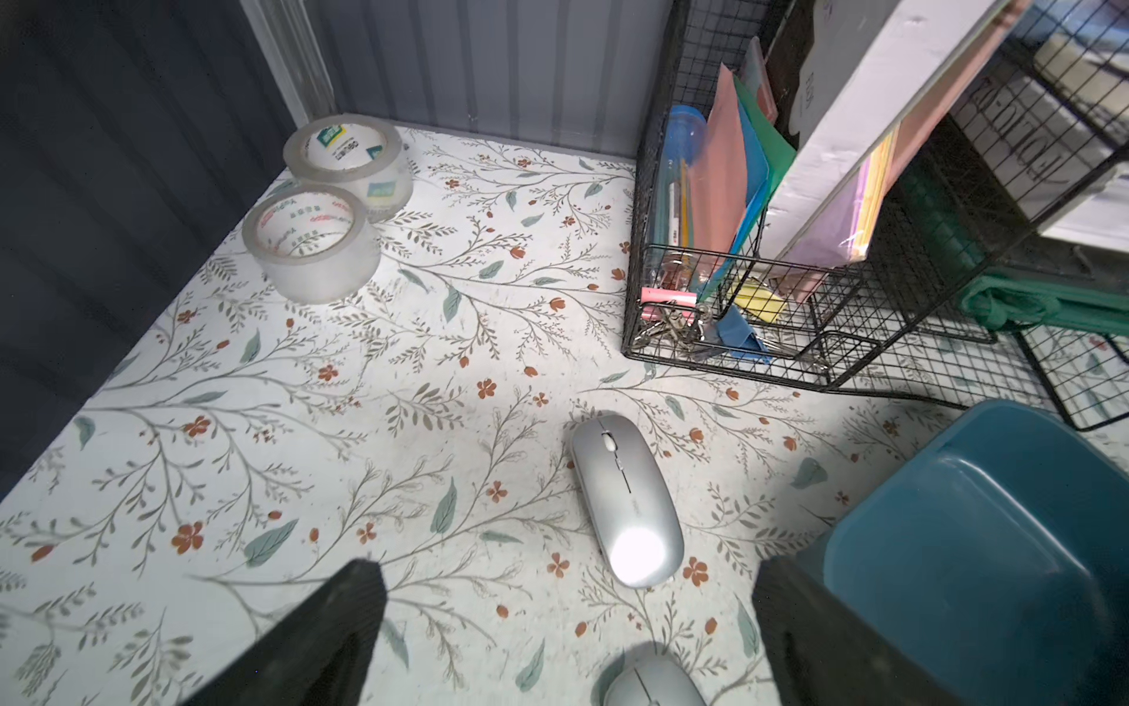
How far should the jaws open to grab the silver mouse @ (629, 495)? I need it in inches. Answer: 2.2 inches or so.
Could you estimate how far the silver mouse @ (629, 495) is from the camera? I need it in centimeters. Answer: Approximately 26.4 centimeters.
